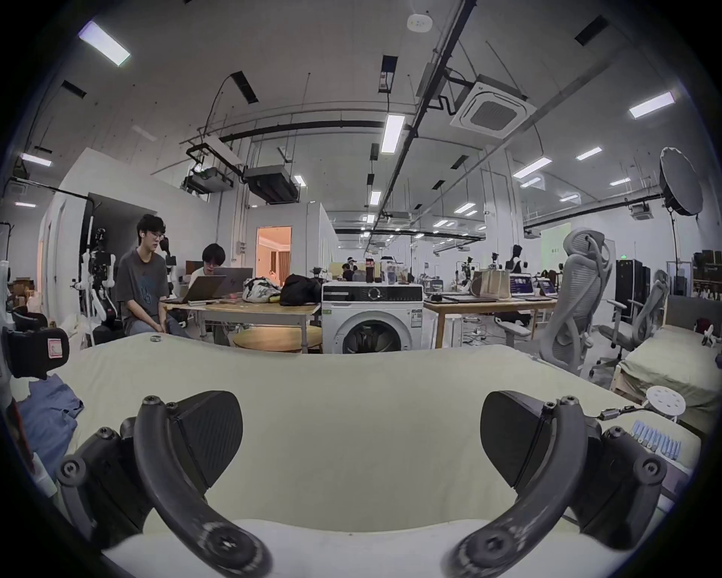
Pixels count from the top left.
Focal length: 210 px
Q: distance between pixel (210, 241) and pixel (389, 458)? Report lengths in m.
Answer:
About 6.477 m.
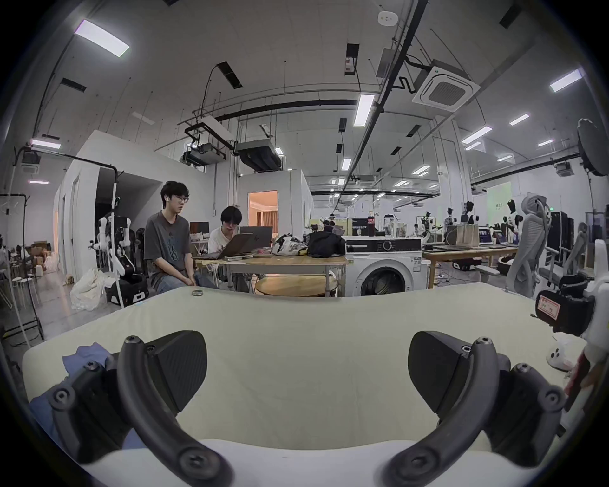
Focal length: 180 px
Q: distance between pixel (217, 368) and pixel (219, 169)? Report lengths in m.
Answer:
About 6.432 m.
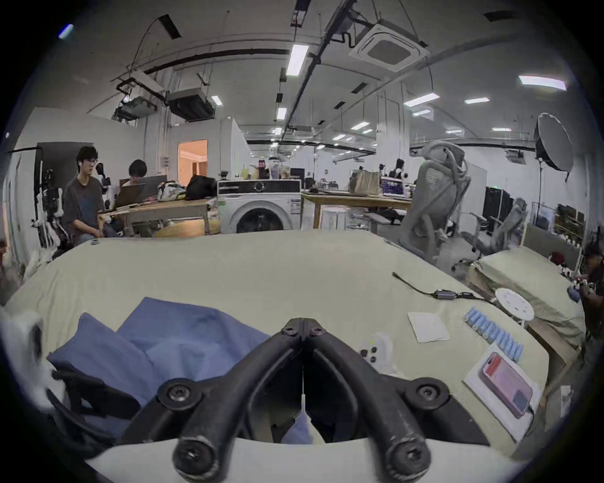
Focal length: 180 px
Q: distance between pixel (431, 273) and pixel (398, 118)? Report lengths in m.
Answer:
About 6.993 m.
